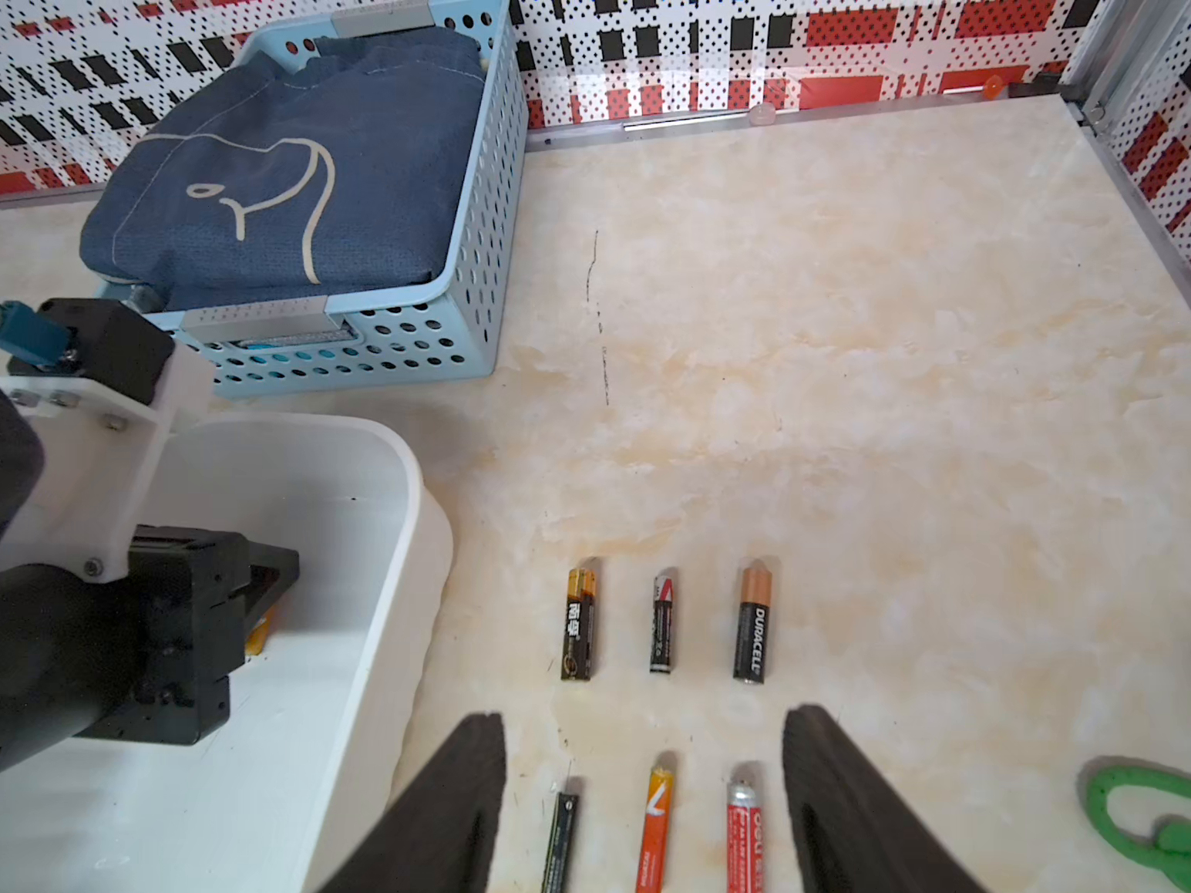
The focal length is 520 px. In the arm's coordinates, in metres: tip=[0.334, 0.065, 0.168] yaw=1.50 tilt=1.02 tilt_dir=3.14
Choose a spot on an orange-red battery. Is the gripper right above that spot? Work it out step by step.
Orange-red battery: pixel (660, 785)
Where the gripper would land: (678, 780)
Error right in the picture ≈ -0.008 m
Error up in the picture ≈ -0.002 m
Picture right, in the arm's axes = (cos(yaw), sin(yaw)) = (cos(1.50), sin(1.50)) = (0.071, 0.997)
Picture up, in the arm's axes = (-sin(yaw), cos(yaw)) = (-0.997, 0.071)
Move = error right * picture right + error up * picture up = -0.008 * (0.071, 0.997) + (-0.002) * (-0.997, 0.071) = (0.001, -0.008) m
Goal = tip + move = (0.334, 0.065) + (0.001, -0.008) = (0.335, 0.057) m
Length of the move = sqrt(0.001^2 + (-0.008)^2) = 0.008 m
Lined up (within 0.02 m)? 0.008 < 0.02, so yes
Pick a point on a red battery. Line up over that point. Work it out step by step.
Red battery: pixel (748, 840)
Where the gripper would land: (678, 780)
Error right in the picture ≈ 0.027 m
Error up in the picture ≈ -0.019 m
Picture right, in the arm's axes = (cos(yaw), sin(yaw)) = (cos(1.50), sin(1.50)) = (0.071, 0.997)
Picture up, in the arm's axes = (-sin(yaw), cos(yaw)) = (-0.997, 0.071)
Move = error right * picture right + error up * picture up = 0.027 * (0.071, 0.997) + (-0.019) * (-0.997, 0.071) = (0.021, 0.026) m
Goal = tip + move = (0.334, 0.065) + (0.021, 0.026) = (0.355, 0.091) m
Length of the move = sqrt(0.021^2 + 0.026^2) = 0.033 m
Lined up before the move (within 0.02 m)? 0.033 >= 0.02, so no
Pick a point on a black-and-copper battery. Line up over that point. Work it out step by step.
Black-and-copper battery: pixel (583, 580)
Where the gripper would land: (678, 780)
Error right in the picture ≈ -0.045 m
Error up in the picture ≈ 0.080 m
Picture right, in the arm's axes = (cos(yaw), sin(yaw)) = (cos(1.50), sin(1.50)) = (0.071, 0.997)
Picture up, in the arm's axes = (-sin(yaw), cos(yaw)) = (-0.997, 0.071)
Move = error right * picture right + error up * picture up = -0.045 * (0.071, 0.997) + 0.080 * (-0.997, 0.071) = (-0.083, -0.039) m
Goal = tip + move = (0.334, 0.065) + (-0.083, -0.039) = (0.251, 0.026) m
Length of the move = sqrt((-0.083)^2 + (-0.039)^2) = 0.092 m
Lined up before the move (within 0.02 m)? 0.092 >= 0.02, so no
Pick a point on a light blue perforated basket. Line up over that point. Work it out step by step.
Light blue perforated basket: pixel (413, 332)
Where the gripper would land: (678, 780)
Error right in the picture ≈ -0.143 m
Error up in the picture ≈ 0.203 m
Picture right, in the arm's axes = (cos(yaw), sin(yaw)) = (cos(1.50), sin(1.50)) = (0.071, 0.997)
Picture up, in the arm's axes = (-sin(yaw), cos(yaw)) = (-0.997, 0.071)
Move = error right * picture right + error up * picture up = -0.143 * (0.071, 0.997) + 0.203 * (-0.997, 0.071) = (-0.213, -0.128) m
Goal = tip + move = (0.334, 0.065) + (-0.213, -0.128) = (0.121, -0.063) m
Length of the move = sqrt((-0.213)^2 + (-0.128)^2) = 0.249 m
Lined up before the move (within 0.02 m)? 0.249 >= 0.02, so no
